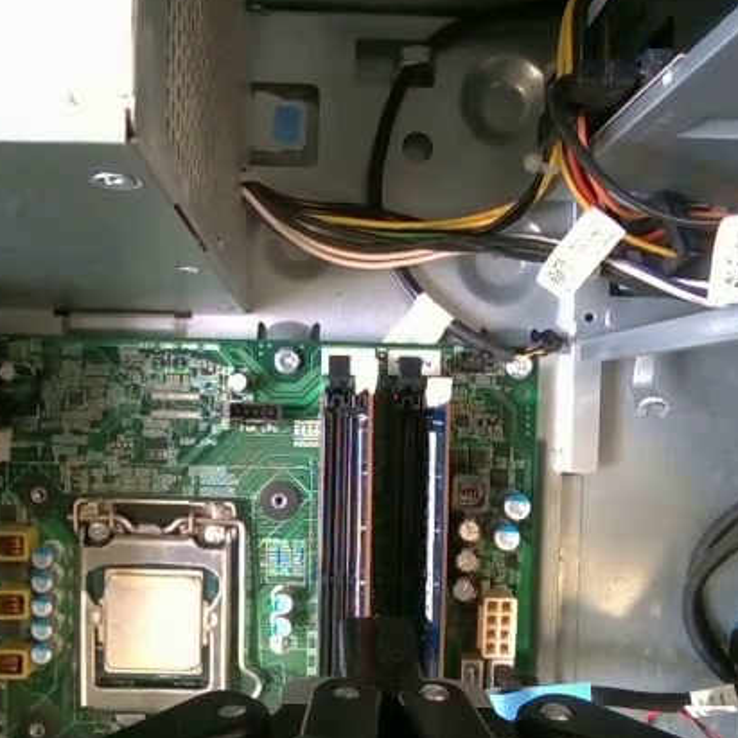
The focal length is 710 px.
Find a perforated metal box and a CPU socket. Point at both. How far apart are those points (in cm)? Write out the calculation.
Perforated metal box: pixel (8, 148), depth: about 8.0 cm
CPU socket: pixel (164, 561), depth: about 21.7 cm
Difference in the image plane: about 7.4 cm
Depth difference = 21.7 - 8.0 = 13.7 cm
Straight-line distance = sqrt(difference in the image plane^2 + depth difference^2) = sqrt(7.4^2 + 13.7^2) = 15.6 cm
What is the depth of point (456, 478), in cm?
21.5
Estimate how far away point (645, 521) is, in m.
0.242
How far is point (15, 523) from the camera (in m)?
0.221
